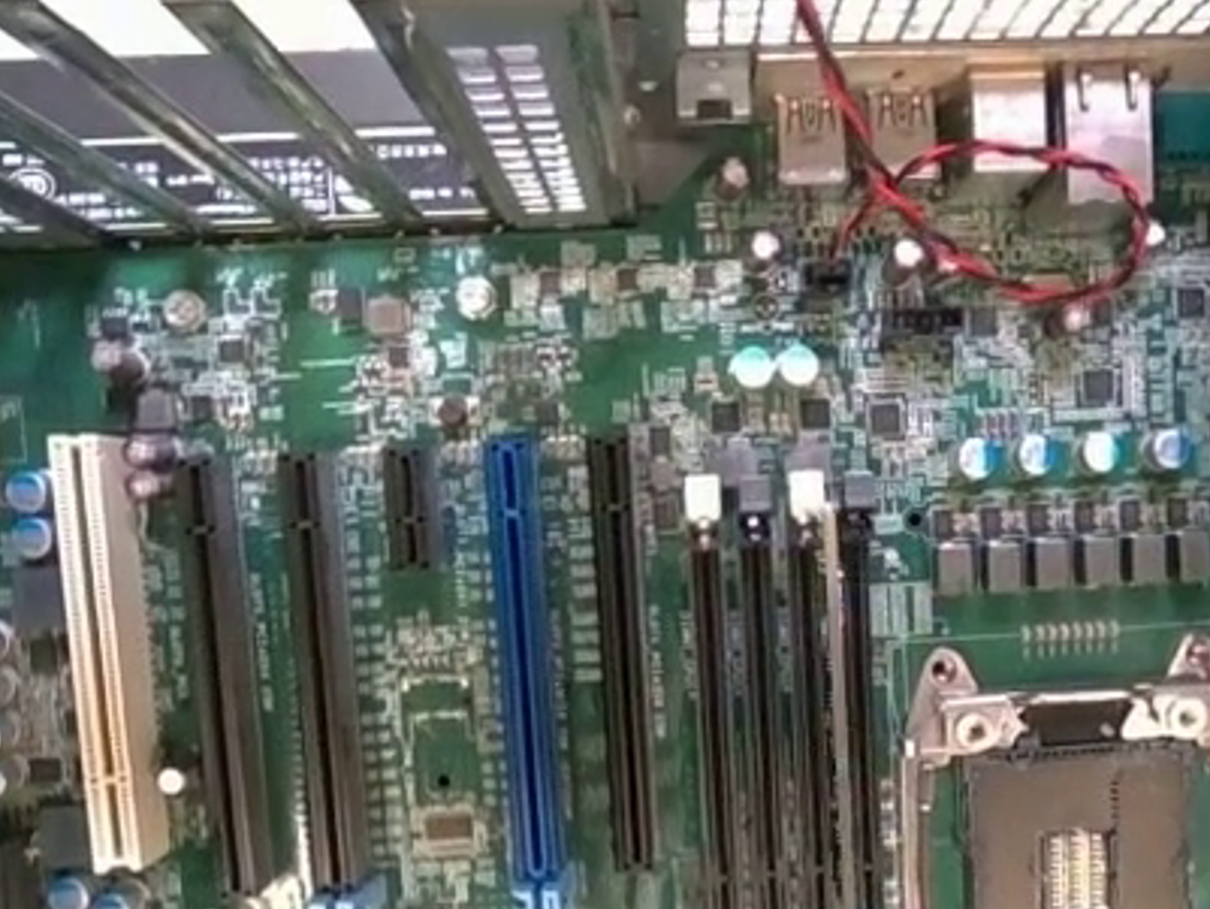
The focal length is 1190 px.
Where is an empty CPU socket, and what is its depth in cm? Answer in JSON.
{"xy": [1075, 853], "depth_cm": 26.1}
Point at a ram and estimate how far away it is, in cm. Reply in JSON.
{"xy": [849, 729], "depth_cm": 25.5}
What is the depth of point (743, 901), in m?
0.256
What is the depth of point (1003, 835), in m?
0.259
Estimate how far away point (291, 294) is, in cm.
24.1
